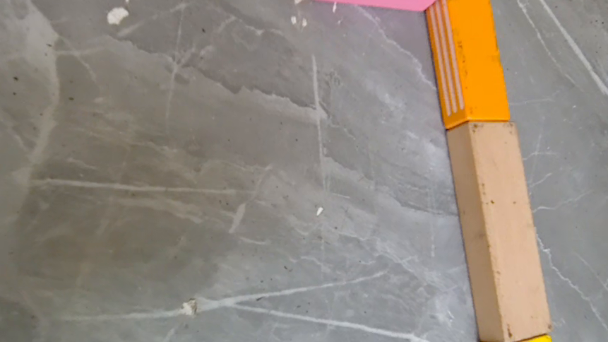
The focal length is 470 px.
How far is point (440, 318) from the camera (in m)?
0.200
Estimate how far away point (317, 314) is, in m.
0.176
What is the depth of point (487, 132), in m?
0.207
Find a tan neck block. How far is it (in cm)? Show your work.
Position in the image: (503, 230)
Edges: (463, 237), (533, 225)
Apparent span = √((533 - 463)² + (237 - 225)²) = 71 px
Real span ≈ 3.2 cm
Depth = focal length × real span / apparent span = 470 × 3.2 / 71 = 21.2 cm
